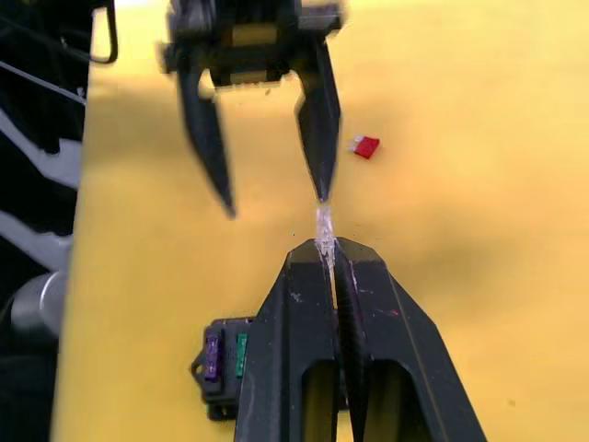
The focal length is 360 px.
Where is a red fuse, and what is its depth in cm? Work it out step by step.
Position in the image: (365, 146)
Edge pixels: (353, 140), (375, 150)
Size in the image = √((375 − 353)² + (150 − 140)²) = 24 px
Real size ≈ 1.8 cm
Depth = focal length × real size ÷ size in the image = 360 × 1.8 ÷ 24 = 27.0 cm
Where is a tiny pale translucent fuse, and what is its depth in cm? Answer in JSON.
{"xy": [322, 226], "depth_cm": 10.0}
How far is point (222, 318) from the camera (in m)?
0.201
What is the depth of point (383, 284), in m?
0.072
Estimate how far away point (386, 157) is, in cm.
25.1
